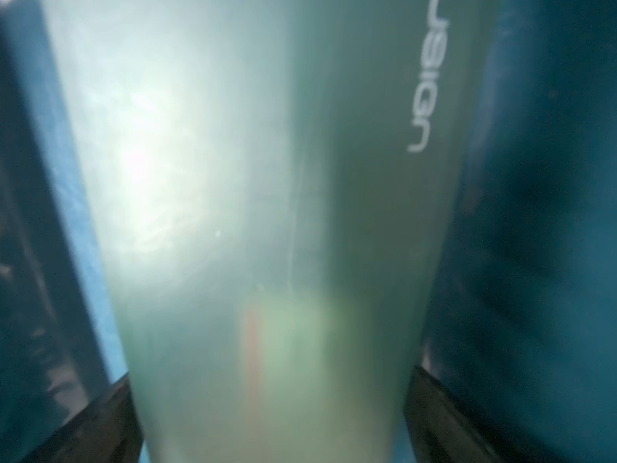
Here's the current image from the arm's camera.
**Question:** depth of the surface at 81,211
A rough figure will do.
**Answer:** 7 centimetres

**Question:** From this vantage point, how far off is the surface at 544,213? A rough figure will do.
**Answer:** 7 centimetres

**Question:** How much distance lies between the surface at 81,211 and the surface at 17,320, point to point? A rough figure will do.
**Answer:** 4 centimetres

**Question:** What's the depth to the surface at 17,320? A rough figure will do.
**Answer:** 7 centimetres

**Question:** For this image, determine the depth of the surface at 479,232. A rough figure will do.
**Answer:** 8 centimetres

**Question:** what is distance of the surface at 526,274 to the camera
A rough figure will do.
**Answer:** 7 centimetres

